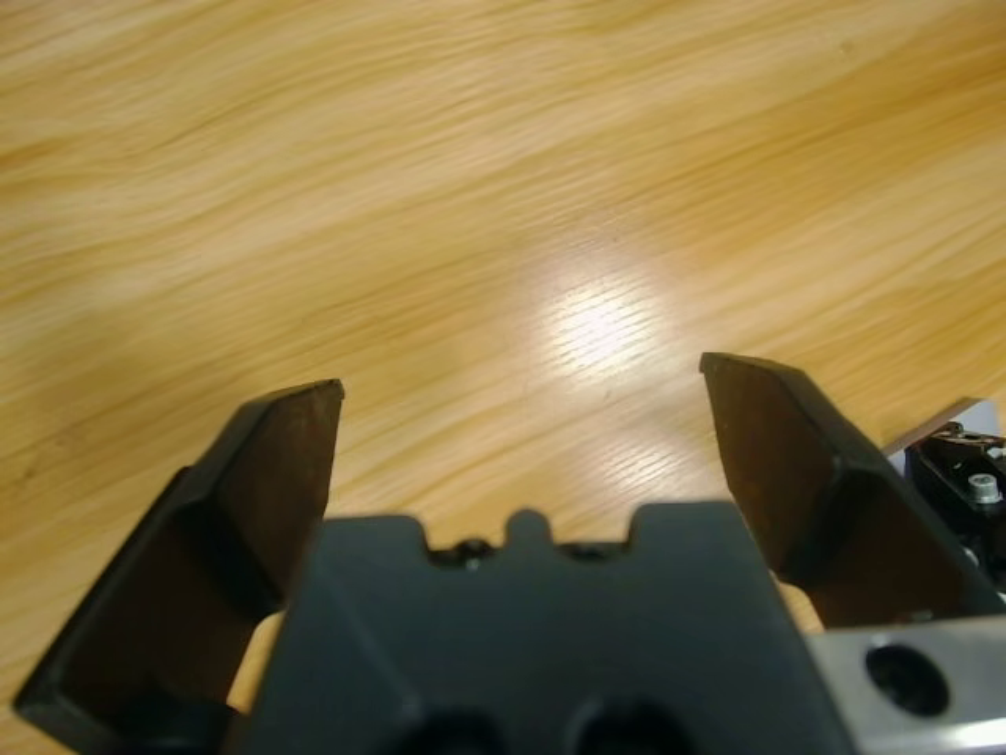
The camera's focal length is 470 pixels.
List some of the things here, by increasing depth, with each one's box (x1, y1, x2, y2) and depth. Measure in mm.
1. black metal device: [16, 354, 1006, 755], 78 mm
2. black metal device: [905, 422, 1006, 593], 250 mm

